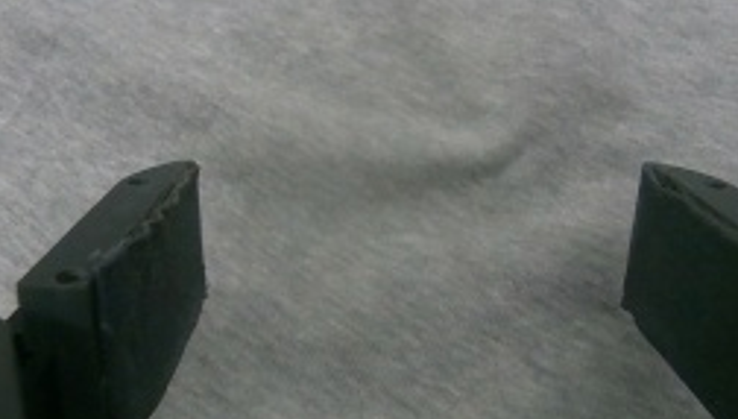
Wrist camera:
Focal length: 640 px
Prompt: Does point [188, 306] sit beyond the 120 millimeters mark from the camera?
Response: No

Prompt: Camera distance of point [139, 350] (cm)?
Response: 7.4 centimeters

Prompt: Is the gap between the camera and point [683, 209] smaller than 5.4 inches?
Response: Yes

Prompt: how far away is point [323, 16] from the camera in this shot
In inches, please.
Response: 5.8 inches

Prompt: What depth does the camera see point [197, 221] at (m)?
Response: 0.093 meters

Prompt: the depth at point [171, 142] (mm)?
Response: 135 millimeters

